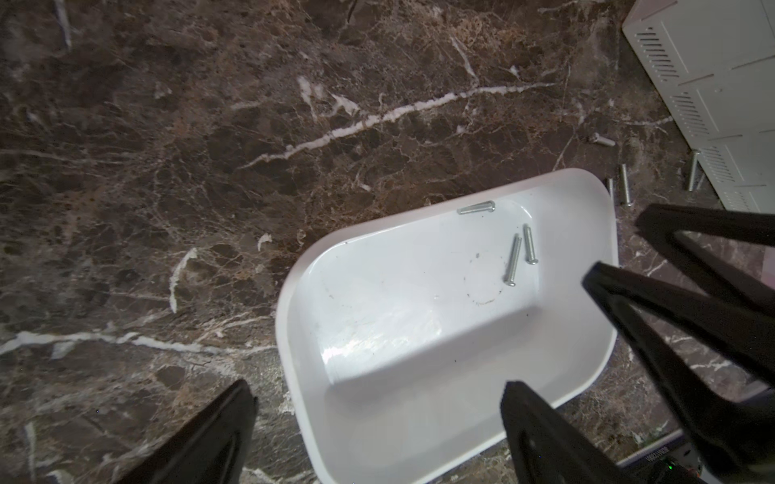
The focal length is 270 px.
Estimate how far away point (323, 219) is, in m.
0.20
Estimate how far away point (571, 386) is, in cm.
21.4
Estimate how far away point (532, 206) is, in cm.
25.1
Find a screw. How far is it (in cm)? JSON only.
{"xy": [528, 232], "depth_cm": 25.4}
